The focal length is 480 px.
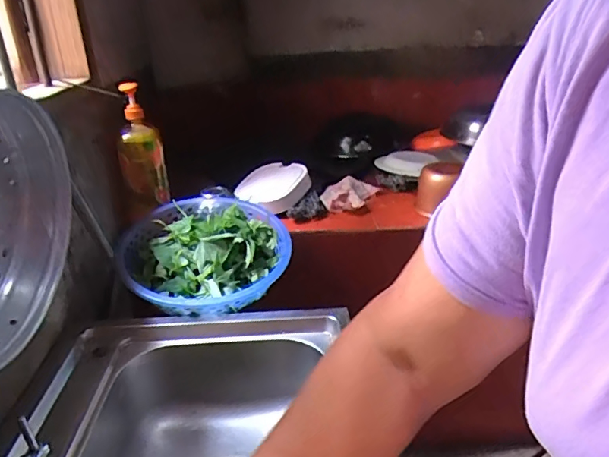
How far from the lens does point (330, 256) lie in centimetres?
103.6

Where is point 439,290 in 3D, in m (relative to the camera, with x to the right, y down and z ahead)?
(0.084, 0.039, 0.298)

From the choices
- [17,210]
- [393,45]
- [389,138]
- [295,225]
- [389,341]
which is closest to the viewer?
[389,341]

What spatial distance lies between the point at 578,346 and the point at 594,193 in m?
0.07

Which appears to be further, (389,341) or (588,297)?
(389,341)

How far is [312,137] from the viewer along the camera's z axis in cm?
169.9

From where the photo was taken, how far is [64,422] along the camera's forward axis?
0.67 meters

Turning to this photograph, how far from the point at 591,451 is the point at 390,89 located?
1691 millimetres

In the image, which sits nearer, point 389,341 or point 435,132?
point 389,341

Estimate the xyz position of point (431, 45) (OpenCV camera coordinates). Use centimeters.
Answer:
(46.9, -67.6, 176.5)

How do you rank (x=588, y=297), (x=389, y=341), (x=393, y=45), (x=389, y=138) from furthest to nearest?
(x=389, y=138) > (x=393, y=45) > (x=389, y=341) > (x=588, y=297)

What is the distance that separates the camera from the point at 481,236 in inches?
10.81

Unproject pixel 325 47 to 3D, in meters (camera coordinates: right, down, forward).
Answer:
(0.067, -0.581, 1.536)

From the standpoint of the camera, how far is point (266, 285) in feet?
2.66

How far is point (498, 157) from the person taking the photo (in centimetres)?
26.1

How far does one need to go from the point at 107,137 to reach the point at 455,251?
79.3cm

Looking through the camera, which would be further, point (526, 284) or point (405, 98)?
point (405, 98)

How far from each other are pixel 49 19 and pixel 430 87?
4.763 ft

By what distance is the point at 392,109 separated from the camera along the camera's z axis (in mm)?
1823

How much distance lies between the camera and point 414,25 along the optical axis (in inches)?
66.62

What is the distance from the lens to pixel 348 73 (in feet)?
5.39

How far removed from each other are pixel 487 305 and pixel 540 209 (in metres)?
0.07

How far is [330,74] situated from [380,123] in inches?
12.47
